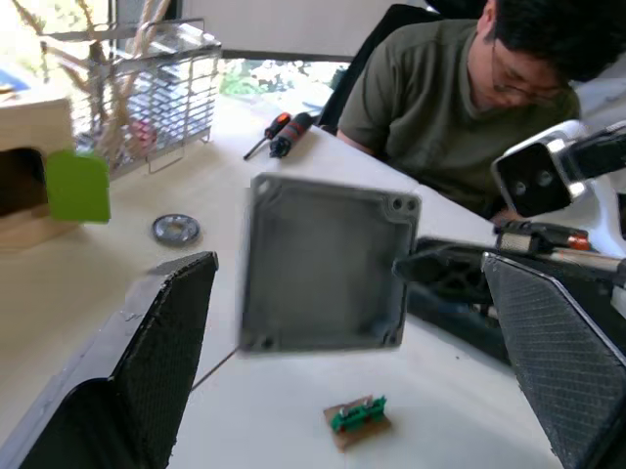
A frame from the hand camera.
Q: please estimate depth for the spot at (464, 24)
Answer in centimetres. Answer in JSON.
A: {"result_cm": 78.2}
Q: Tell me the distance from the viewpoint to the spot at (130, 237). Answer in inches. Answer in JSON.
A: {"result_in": 15.0}
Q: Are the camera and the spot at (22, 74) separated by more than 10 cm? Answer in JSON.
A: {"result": true}
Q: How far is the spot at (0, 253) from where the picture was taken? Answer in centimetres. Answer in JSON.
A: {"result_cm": 31.6}
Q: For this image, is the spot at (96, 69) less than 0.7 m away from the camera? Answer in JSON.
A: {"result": true}
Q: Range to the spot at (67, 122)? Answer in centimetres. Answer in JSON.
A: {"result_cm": 30.0}
